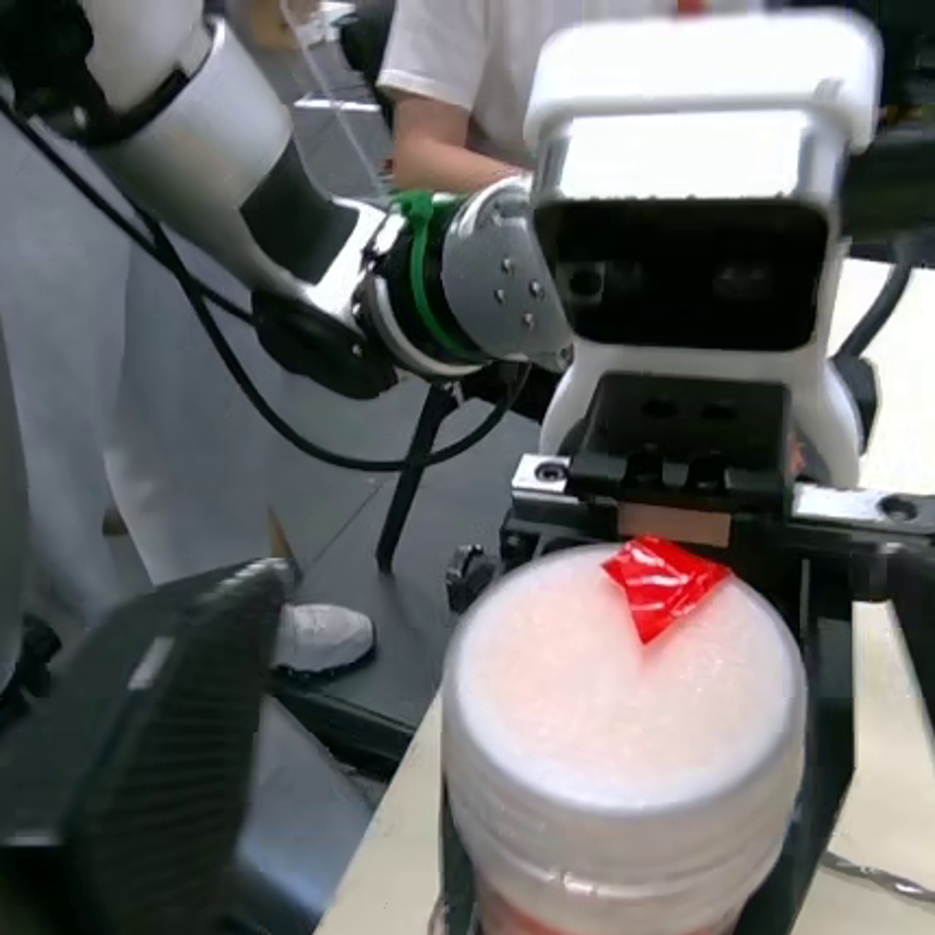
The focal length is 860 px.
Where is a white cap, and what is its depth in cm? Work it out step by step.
Location: (622, 772)
Edge pixels: (443, 744), (803, 744)
Apparent span = 803 − 443 = 360 px
Real span ≈ 3.5 cm
Distance = focal length × real span / apparent span = 860 × 3.5 / 360 = 8.4 cm
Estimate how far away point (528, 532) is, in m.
0.147
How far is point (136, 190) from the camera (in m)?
0.292
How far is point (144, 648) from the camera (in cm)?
7.3
